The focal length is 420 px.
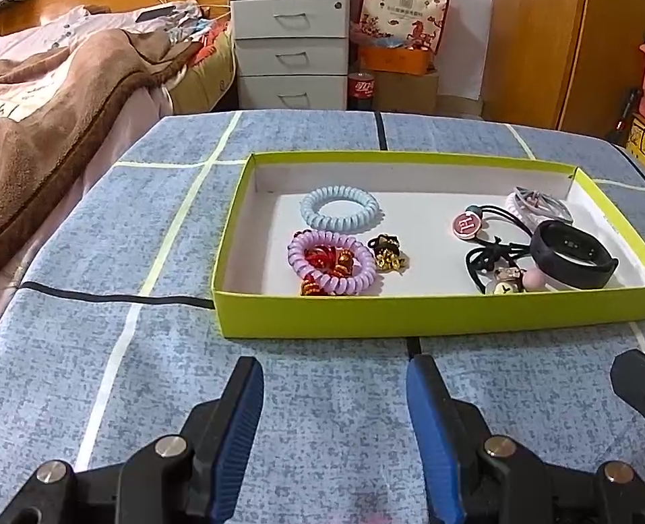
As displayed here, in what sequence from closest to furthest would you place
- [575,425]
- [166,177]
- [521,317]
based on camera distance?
[575,425] → [521,317] → [166,177]

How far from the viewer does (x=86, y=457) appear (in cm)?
15.3

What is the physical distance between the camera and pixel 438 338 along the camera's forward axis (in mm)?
212

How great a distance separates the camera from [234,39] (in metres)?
1.22

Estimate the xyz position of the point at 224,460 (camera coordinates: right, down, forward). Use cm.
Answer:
(-2.0, 4.0, 7.5)

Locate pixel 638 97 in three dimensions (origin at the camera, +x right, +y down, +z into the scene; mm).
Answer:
(870, -455, 831)

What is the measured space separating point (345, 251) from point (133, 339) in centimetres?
13.2

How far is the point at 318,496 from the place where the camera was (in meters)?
0.15

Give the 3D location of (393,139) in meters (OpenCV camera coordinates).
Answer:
(0.069, -0.119, 0.389)

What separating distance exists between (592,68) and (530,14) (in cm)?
36.3

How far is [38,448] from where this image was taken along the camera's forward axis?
15.2 centimetres

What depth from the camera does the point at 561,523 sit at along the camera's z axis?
6.0cm

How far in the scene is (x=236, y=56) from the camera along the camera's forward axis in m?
1.26

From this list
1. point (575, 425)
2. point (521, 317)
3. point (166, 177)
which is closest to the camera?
point (575, 425)

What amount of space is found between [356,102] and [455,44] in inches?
22.63

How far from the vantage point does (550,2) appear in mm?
903

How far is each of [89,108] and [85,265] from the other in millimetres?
521

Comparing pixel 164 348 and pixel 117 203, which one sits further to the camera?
pixel 117 203

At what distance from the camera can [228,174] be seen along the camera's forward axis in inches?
13.33

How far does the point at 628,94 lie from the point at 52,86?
5.147 feet

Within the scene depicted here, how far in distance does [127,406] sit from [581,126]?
4.060 ft

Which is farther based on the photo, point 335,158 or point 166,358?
point 335,158
